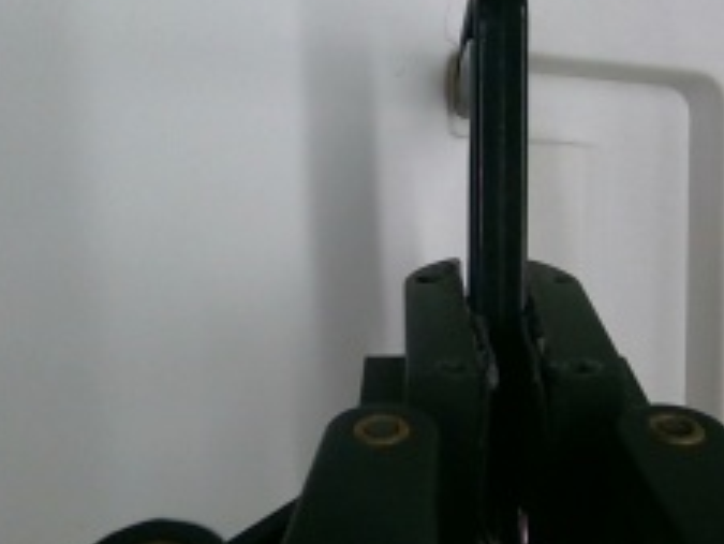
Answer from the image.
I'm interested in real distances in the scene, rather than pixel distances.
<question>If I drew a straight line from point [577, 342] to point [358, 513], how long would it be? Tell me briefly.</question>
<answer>Roughly 3.7cm in a straight line.</answer>
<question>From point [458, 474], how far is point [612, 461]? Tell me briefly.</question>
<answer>They're about 1.7cm apart.</answer>
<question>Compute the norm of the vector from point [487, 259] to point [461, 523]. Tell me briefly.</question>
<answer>3.3cm or so.</answer>
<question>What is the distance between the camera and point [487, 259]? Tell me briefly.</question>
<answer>9.1cm or so.</answer>
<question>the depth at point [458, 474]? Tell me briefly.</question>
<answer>Maybe 7.8cm.</answer>
